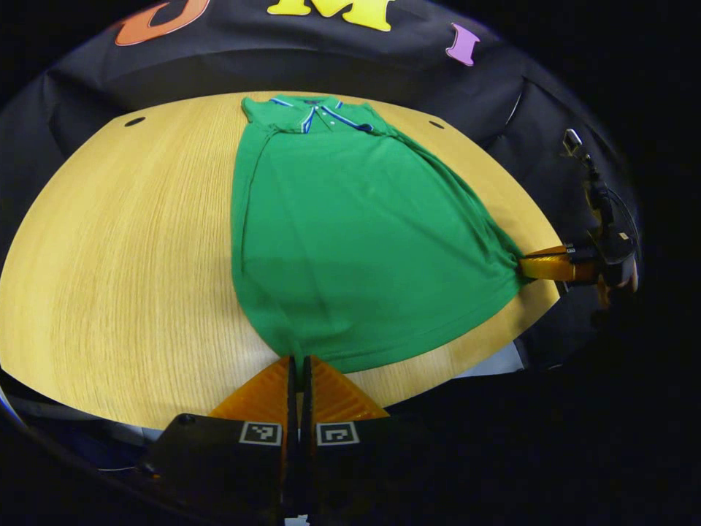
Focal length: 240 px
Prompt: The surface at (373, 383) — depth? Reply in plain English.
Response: In camera coordinates, the surface at (373, 383) has a depth of 5.8 in.

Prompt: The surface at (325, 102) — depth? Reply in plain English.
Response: In camera coordinates, the surface at (325, 102) has a depth of 15.2 in.

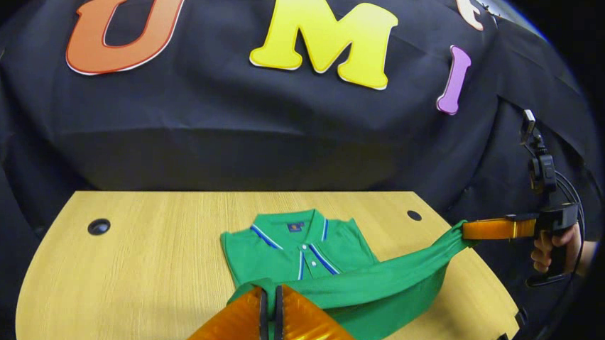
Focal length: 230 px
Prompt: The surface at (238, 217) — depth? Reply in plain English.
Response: In camera coordinates, the surface at (238, 217) has a depth of 17.3 in.

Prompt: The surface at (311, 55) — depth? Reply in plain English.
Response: In camera coordinates, the surface at (311, 55) has a depth of 16.9 in.

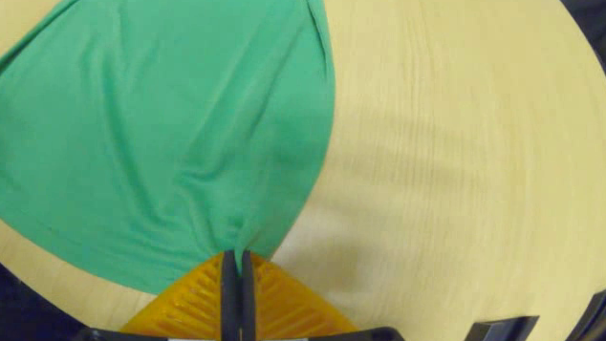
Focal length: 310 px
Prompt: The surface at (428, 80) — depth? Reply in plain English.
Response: In camera coordinates, the surface at (428, 80) has a depth of 8.6 in.

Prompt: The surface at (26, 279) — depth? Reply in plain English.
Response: In camera coordinates, the surface at (26, 279) has a depth of 5.2 in.

